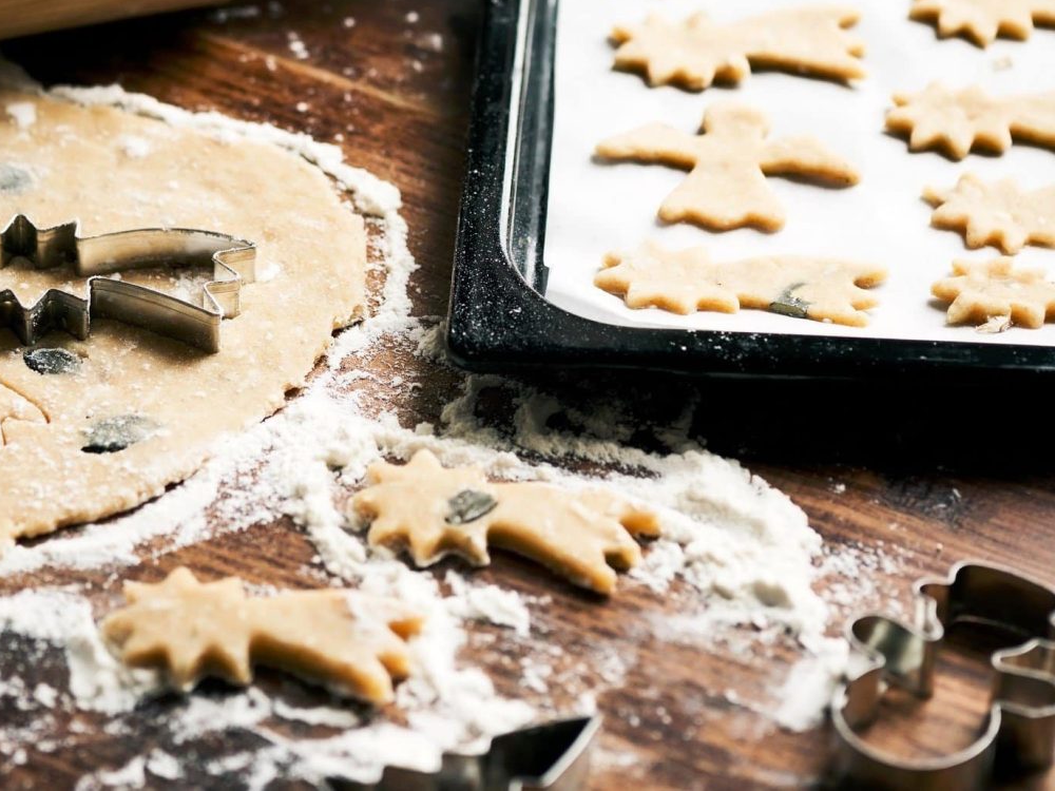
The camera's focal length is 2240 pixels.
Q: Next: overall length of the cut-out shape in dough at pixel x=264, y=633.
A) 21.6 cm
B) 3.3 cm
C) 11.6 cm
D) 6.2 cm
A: D
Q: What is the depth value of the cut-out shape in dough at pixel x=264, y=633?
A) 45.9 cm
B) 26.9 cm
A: A
